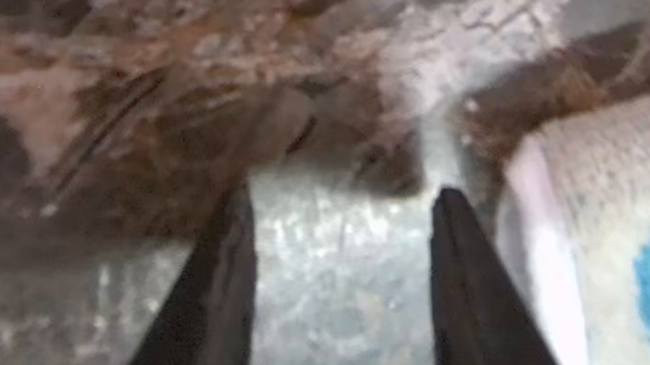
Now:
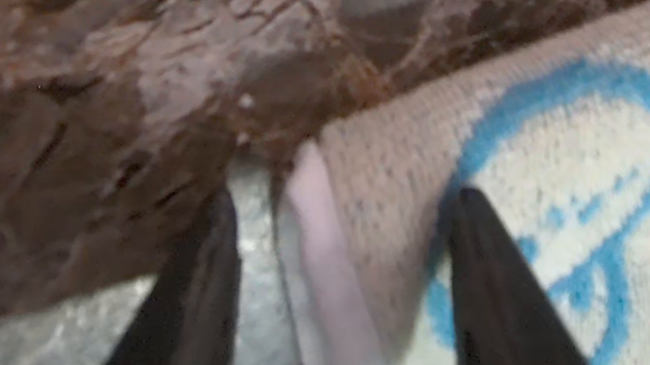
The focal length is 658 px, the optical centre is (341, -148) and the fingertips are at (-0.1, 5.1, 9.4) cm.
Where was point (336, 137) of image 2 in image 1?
[556, 132]
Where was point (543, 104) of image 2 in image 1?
out of view
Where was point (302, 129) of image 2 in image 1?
[521, 133]
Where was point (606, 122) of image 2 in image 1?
out of view
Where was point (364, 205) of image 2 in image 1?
[587, 202]
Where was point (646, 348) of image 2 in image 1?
out of view
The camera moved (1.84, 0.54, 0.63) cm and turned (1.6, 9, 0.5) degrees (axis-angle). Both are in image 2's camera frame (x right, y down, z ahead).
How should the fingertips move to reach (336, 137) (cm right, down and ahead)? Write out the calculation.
Match in image 1: (556, 132)
Lens distortion: small
Without the rotation = (556, 132) rotated by (-1.6, -9, -0.5) degrees = (451, 141)
Shift in x = 451 − 336 = 115 px
Pixels from centre = 451 − 341 = 110 px
Depth = (focal length × move right − pixels from centre × move ahead) ÷ shift = (658 × 1.84 − 110 × 0.63) ÷ 115 = (1210.72 − 69.3) ÷ 115 = 1141.42 ÷ 115 = 9.9 cm
Right of the camera ≈ -0.1 cm
Down from the camera ≈ 4.0 cm
Offset = (right, down, depth) − fingertips = (-0.1, 4.0, 9.9) − (-0.1, 5.1, 9.4) = (0.0, -1.1, 0.5) cm
Would the fingertips close on that exact spot? maybe
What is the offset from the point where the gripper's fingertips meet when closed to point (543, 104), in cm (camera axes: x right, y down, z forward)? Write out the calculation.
Match in image 1: out of view, so can't triangulate
Estimated depth ≈ 10.3 cm
Right of the camera ≈ 3.2 cm
Down from the camera ≈ 3.7 cm
Offset = (right, down, depth) − fingertips = (3.2, 3.7, 10.3) − (-0.1, 5.1, 9.4) = (3.3, -1.4, 0.9) cm
Would the fingertips close on that exact spot? maybe
